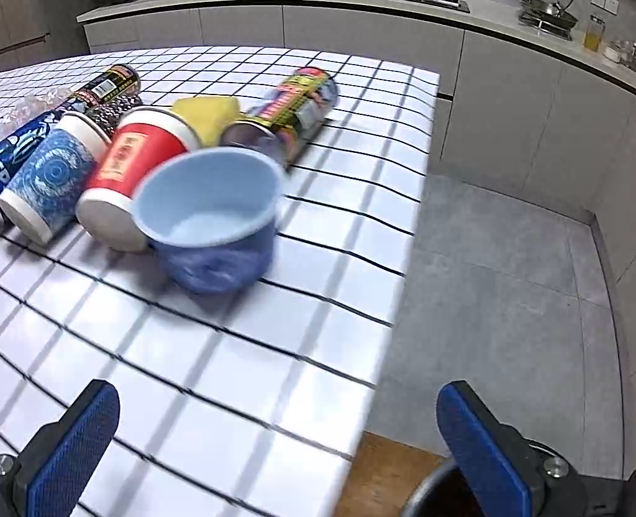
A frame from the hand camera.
The 3D distance between point (0, 51) and point (434, 192) comes to 2.9 m.
Between point (255, 252) and point (0, 51), the one that comes first in depth is point (255, 252).
By my estimate, point (100, 204) is 0.2 m from the camera.
The distance from the camera to point (238, 45) is 1.6 m.
Seen from the camera, point (434, 192) lies at a depth of 1.7 m.
The real-world distance between point (68, 40) and point (443, 141) is approximately 2.2 m.
The depth of point (443, 141) is 1.6 m.
